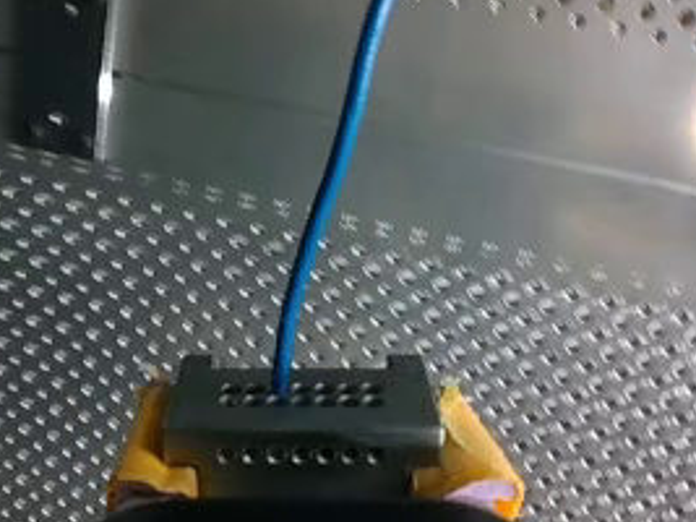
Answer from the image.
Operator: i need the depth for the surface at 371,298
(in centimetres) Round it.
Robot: 46
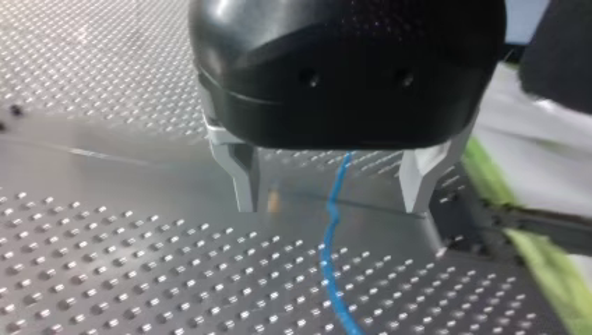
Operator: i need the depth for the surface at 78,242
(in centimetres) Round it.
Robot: 31
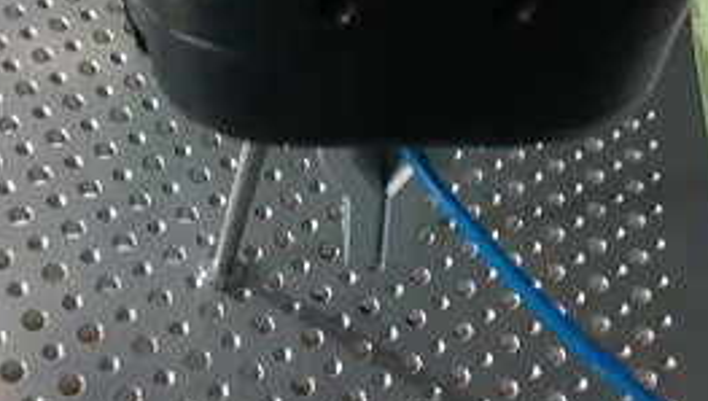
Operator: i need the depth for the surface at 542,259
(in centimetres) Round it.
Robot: 36
